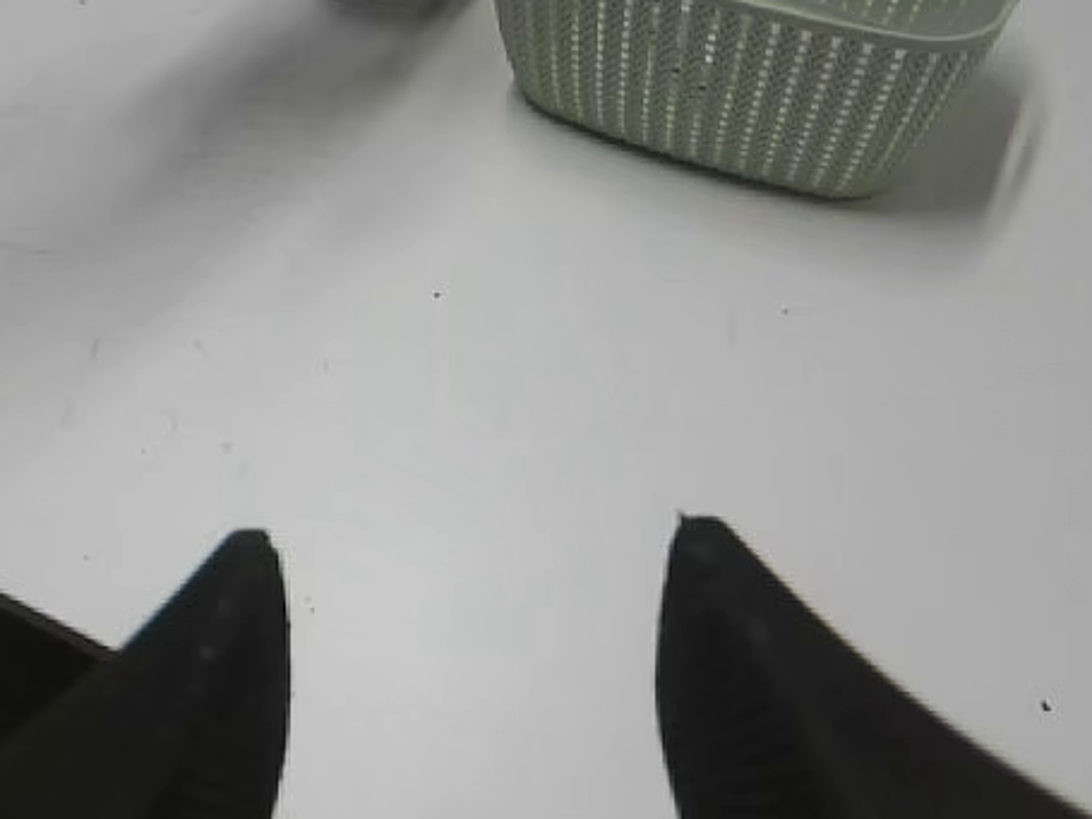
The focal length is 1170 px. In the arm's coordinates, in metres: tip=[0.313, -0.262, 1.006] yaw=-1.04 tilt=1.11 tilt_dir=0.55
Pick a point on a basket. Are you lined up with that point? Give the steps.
Basket: at (774, 66)
Spot straight below the gripper: below the picture
Gap right in the picture: about 0.107 m
Gap up in the picture: about 0.299 m
Picture right, in the arm's axes = (cos(yaw), sin(yaw)) = (cos(-1.04), sin(-1.04)) = (0.506, -0.862)
Picture up, in the arm's axes = (-sin(yaw), cos(yaw)) = (0.862, 0.506)
Move = gap right * picture right + gap up * picture up = 0.107 * (0.506, -0.862) + 0.299 * (0.862, 0.506) = (0.312, 0.059) m
Target = tip + move = (0.313, -0.262) + (0.312, 0.059) = (0.625, -0.203) m
Distance to move = sqrt(0.312^2 + 0.059^2) = 0.318 m
Lined up (within 0.02 m)? 0.318 >= 0.02, so no
